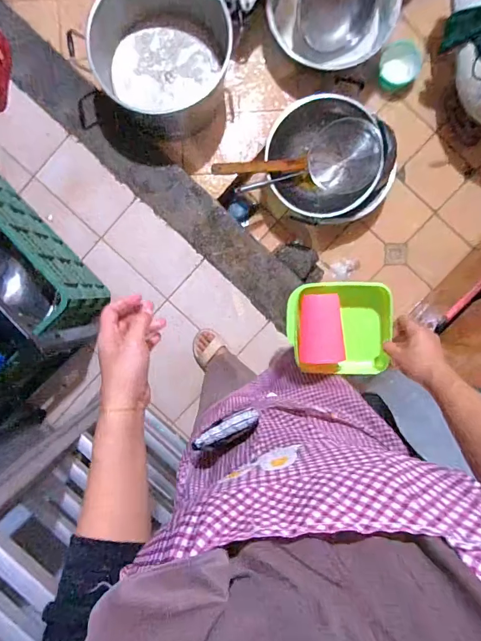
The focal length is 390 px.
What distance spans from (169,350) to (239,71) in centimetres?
99.1

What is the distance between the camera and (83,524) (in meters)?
0.344

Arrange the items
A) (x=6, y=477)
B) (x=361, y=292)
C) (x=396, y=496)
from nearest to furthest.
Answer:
1. (x=396, y=496)
2. (x=6, y=477)
3. (x=361, y=292)

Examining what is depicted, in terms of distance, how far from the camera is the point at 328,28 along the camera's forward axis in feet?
4.210

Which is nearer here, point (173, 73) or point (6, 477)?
point (6, 477)

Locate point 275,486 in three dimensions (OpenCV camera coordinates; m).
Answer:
(0.021, 0.105, 0.248)

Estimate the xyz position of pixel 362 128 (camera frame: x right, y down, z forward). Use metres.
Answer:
(0.391, -0.620, 1.288)

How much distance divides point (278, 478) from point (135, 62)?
141.5 centimetres

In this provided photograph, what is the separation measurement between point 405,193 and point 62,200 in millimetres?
1236

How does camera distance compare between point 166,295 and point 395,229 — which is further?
point 395,229

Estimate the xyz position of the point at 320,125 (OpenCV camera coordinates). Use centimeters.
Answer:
(25.9, -64.1, 130.0)

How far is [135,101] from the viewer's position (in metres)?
1.249

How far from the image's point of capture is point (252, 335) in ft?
4.289

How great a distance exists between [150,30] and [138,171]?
1.461 ft

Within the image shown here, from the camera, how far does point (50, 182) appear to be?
128.2 cm

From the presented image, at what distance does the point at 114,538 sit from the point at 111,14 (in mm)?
1405

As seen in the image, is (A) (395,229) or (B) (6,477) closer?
(B) (6,477)

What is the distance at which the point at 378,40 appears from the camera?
1.302 metres

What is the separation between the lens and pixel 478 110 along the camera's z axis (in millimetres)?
1271

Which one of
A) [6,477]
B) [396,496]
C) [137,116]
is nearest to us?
[396,496]

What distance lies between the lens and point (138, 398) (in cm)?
39.0

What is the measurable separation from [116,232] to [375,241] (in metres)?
0.954

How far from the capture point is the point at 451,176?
1.550m
